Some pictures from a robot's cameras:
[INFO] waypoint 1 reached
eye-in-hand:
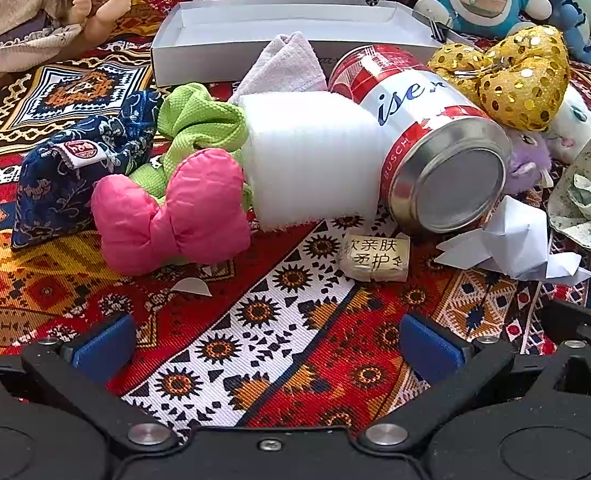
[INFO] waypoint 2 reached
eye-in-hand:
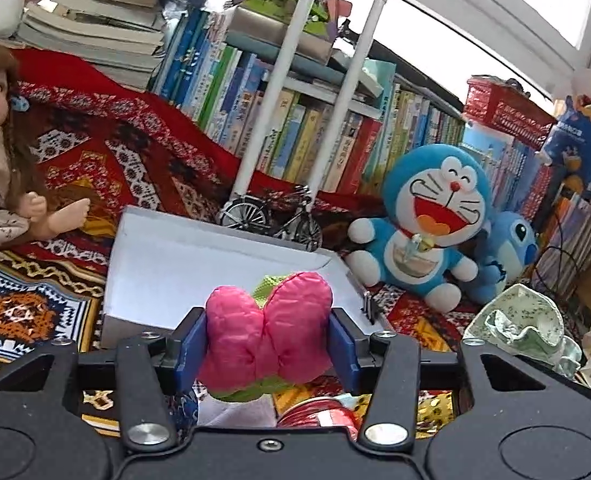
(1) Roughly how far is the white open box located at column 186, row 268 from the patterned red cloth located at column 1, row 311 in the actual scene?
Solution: Straight line: 217 mm.
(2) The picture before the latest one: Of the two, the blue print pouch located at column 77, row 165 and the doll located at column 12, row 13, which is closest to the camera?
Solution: That would be the blue print pouch.
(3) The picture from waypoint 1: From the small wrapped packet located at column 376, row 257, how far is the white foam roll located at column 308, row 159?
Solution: About 49 mm.
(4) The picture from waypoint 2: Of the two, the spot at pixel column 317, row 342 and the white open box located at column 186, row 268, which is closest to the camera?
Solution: It's the spot at pixel column 317, row 342.
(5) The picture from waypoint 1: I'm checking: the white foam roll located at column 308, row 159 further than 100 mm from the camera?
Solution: Yes
